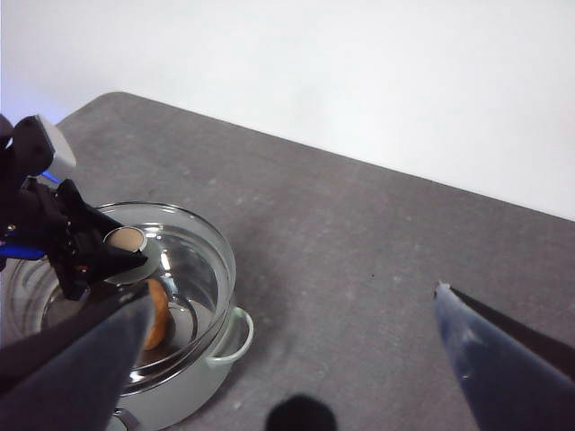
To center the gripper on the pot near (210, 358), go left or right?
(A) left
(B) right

(A)

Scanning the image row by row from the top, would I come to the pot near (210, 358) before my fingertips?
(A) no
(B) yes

(A)

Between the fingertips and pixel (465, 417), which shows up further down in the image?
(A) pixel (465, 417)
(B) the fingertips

(A)

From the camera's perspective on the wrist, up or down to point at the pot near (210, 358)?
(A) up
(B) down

(B)

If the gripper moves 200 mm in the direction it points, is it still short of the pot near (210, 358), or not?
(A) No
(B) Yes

(B)

